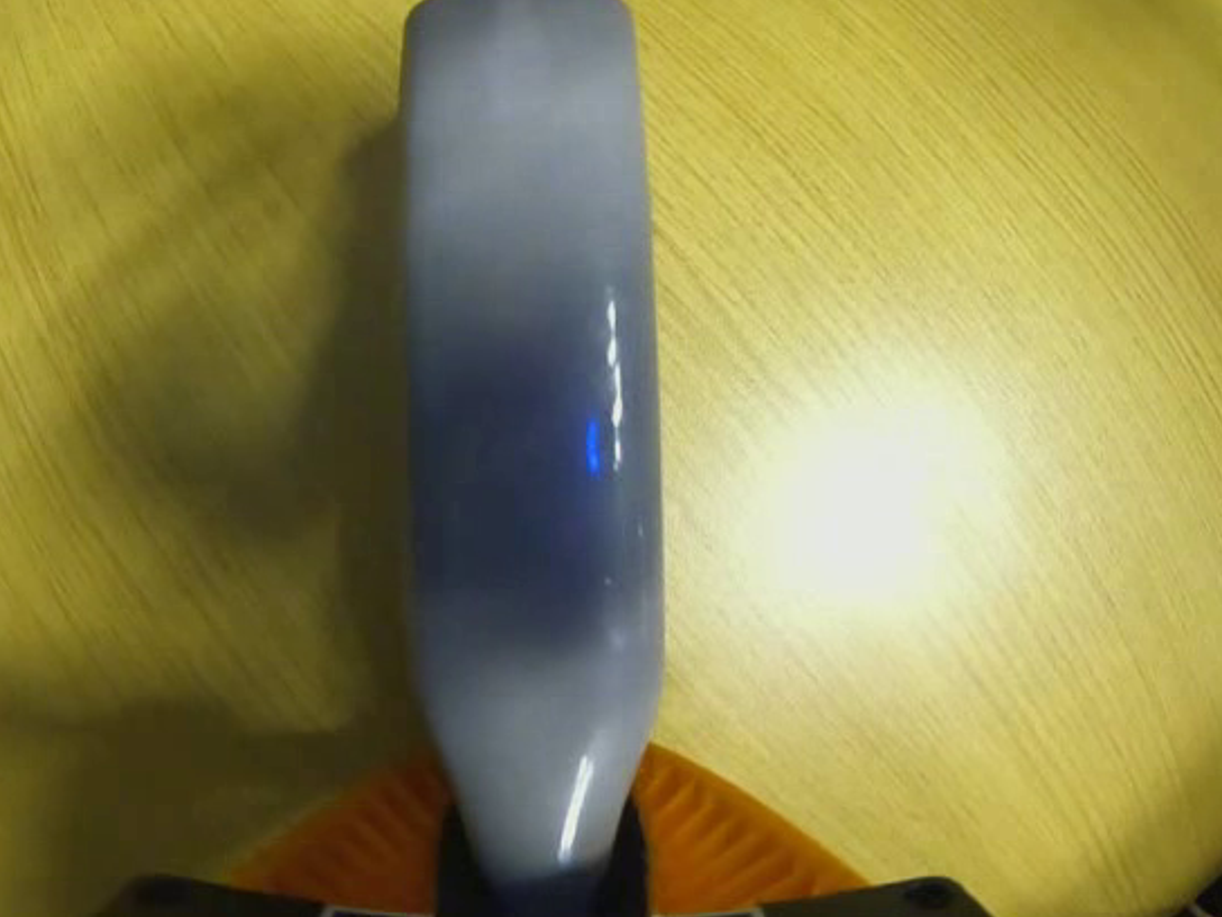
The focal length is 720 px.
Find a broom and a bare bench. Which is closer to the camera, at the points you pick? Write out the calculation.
Broom: at (526, 369), depth ≈ 9.4 cm
Bare bench: at (14, 257), depth ≈ 13.2 cm
Compare the depths: 9.4 < 13.2
Answer: broom
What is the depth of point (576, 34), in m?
0.098
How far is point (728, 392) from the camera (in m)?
0.138
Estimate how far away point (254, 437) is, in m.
0.134
